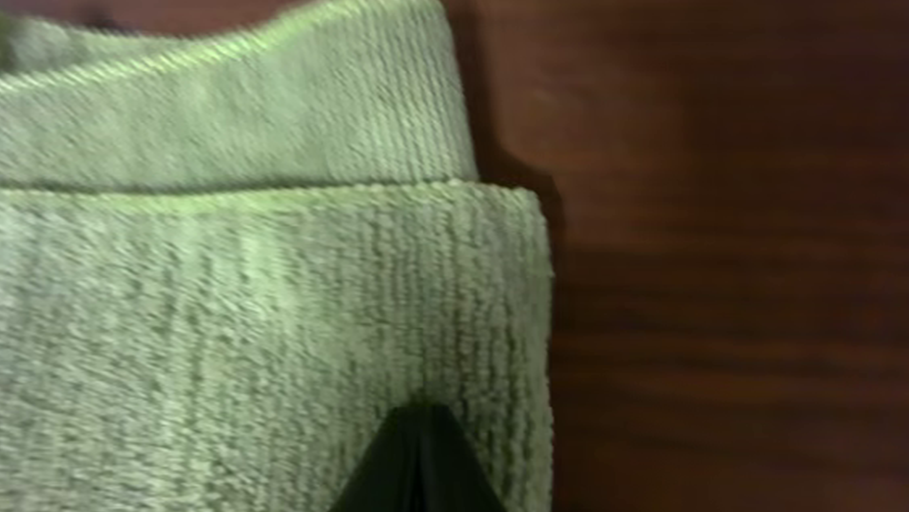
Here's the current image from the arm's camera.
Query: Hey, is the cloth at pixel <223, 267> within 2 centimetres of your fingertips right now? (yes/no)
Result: No
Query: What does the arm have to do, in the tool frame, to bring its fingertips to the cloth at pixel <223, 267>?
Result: Left by 4.2 centimetres; up by 2.2 centimetres; forward by 2.9 centimetres
